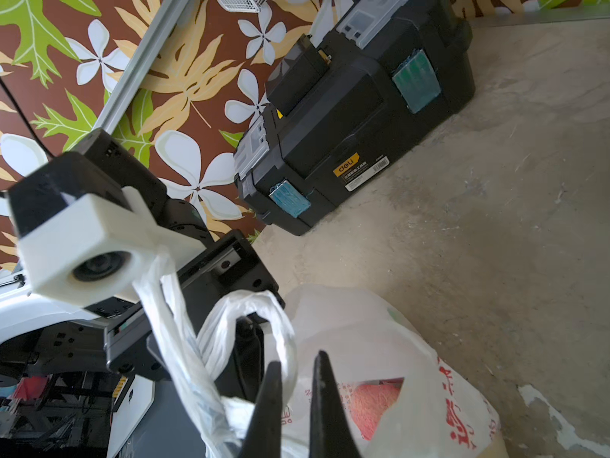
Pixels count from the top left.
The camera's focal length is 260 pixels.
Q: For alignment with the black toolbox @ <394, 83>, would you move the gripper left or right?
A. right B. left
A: A
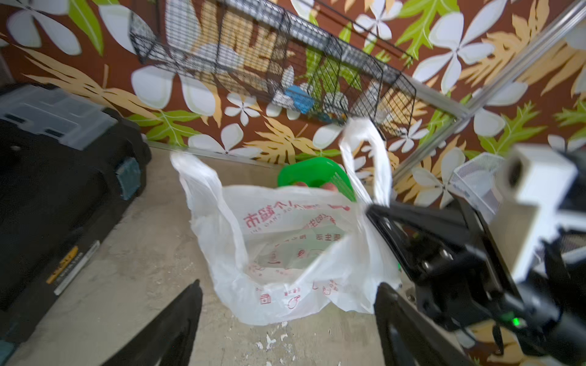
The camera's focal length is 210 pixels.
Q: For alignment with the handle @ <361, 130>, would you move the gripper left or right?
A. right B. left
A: A
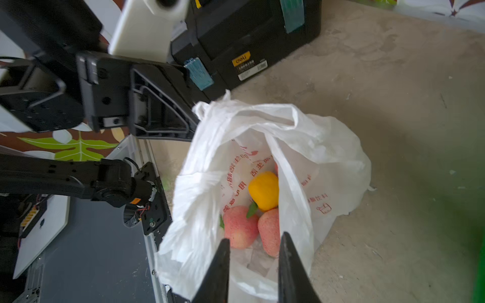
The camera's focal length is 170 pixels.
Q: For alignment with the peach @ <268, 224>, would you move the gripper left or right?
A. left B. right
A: B
